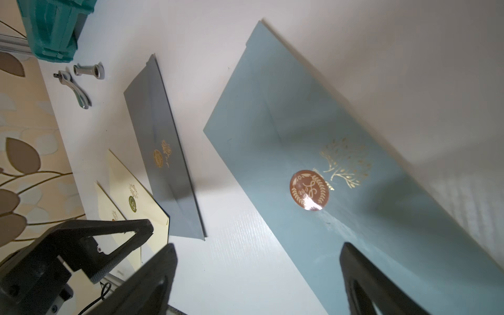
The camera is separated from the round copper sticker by 5.3 inches.
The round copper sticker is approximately 1.1 inches in width.
